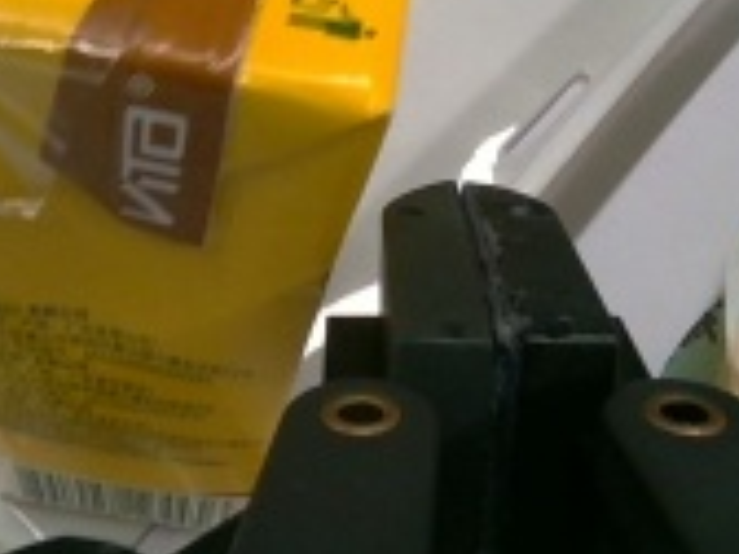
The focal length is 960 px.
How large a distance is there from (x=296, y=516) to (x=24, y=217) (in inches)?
1.56

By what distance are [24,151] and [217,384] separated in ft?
0.11

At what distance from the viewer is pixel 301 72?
7.1cm

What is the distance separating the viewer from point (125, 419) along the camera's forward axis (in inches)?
4.64

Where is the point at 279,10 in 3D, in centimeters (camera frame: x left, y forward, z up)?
(0.7, 7.3, 2.1)

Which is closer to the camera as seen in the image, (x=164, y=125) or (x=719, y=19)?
(x=164, y=125)

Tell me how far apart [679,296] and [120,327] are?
0.14m

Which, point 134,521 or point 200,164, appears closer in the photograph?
point 200,164

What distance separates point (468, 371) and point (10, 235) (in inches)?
1.69

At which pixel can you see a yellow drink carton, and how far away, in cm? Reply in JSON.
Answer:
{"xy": [138, 98], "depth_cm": 7.1}

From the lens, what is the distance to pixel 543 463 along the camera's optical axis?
82 mm

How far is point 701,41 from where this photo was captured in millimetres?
247

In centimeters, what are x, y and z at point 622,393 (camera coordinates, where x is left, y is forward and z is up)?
(-2.0, 7.8, -0.9)

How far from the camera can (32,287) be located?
0.09 meters

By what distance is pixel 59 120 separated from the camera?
2.90 inches

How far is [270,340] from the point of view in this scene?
0.319 ft

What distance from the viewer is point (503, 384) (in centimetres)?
8.1

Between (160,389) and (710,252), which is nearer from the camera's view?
(160,389)
